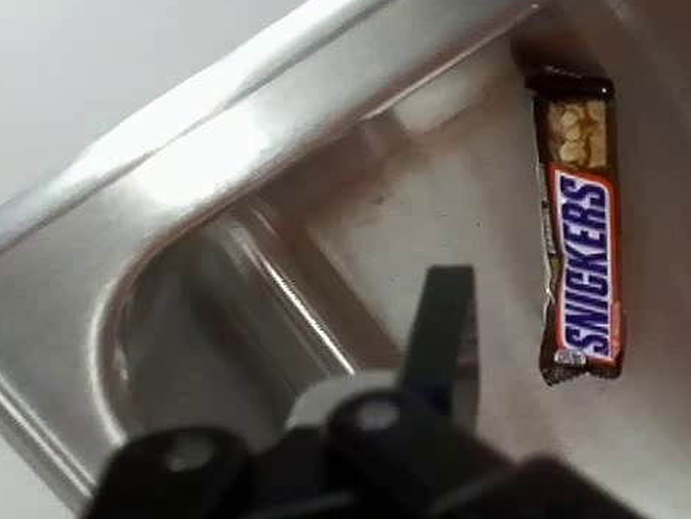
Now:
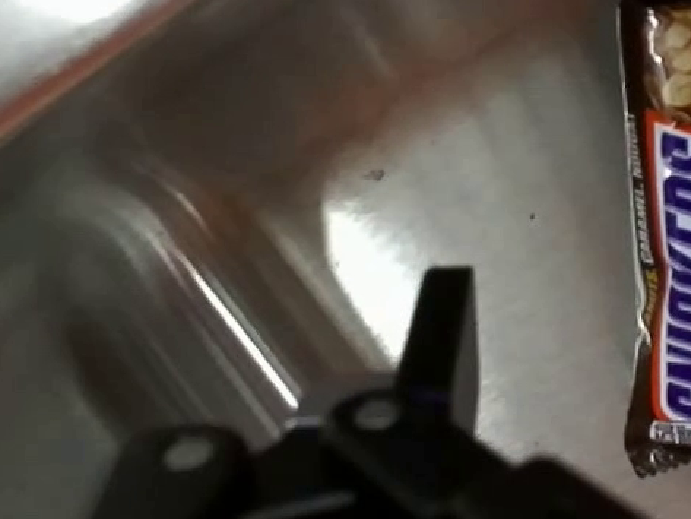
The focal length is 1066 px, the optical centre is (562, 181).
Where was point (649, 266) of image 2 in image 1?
[553, 255]
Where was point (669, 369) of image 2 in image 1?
[566, 318]
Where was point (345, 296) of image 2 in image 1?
[359, 275]
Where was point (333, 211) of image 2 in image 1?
[350, 223]
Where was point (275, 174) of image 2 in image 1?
[314, 202]
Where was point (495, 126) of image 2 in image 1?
[452, 170]
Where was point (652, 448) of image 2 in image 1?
[556, 367]
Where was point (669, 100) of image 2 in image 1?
[564, 157]
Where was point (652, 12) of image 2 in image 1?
[552, 104]
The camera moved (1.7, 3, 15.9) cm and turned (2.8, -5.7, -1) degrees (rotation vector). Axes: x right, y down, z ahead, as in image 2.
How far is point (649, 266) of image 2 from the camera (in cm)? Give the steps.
Same point in image 1: (553, 255)
Lens distortion: small
Corrected for the turn = (553, 255) rotated by (-2.8, 5.7, 1) degrees = (658, 309)
Disparity in y = 309 - 266 = 43 px
Pixels from centre = 309 - 181 = 128 px
Depth = (focal length * move down - pixels from centre * move ahead) / disparity = (1066 * 3 - 128 * 15.9) / 43 = (3198 - 2035.2) / 43 = 1162.8 / 43 = 27.0 cm
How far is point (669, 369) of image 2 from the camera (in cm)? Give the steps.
Same point in image 1: (566, 318)
Lens distortion: small
Corrected for the turn = (566, 318) rotated by (-2.8, 5.7, 1) degrees = (670, 373)
Disparity in y = 373 - 369 = 4 px, too small to triangulate
Depth ~ 26.1 cm
